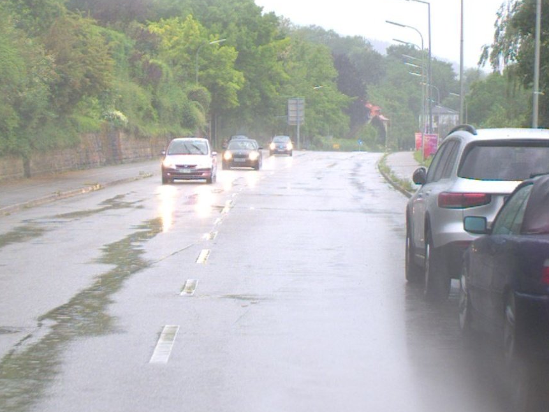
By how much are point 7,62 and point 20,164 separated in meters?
5.68

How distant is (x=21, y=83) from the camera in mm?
61996

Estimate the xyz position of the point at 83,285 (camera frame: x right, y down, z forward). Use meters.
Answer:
(-2.00, 0.82, 22.87)

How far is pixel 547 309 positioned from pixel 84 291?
8.89m

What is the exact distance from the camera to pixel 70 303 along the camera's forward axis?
20.0m

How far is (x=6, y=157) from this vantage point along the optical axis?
63.0 metres

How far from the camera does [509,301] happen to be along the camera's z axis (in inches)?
599

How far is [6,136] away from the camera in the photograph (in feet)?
198

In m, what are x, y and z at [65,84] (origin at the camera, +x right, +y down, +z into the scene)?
(-6.77, -3.92, 70.81)

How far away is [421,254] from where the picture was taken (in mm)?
20147

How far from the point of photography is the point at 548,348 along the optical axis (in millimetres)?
13724

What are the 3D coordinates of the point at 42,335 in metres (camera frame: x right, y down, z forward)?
(-1.82, 1.01, 17.16)

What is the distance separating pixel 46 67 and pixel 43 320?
5081 centimetres

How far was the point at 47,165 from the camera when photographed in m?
72.1

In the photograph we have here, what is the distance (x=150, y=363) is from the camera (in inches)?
580

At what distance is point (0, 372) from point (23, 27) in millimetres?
51180
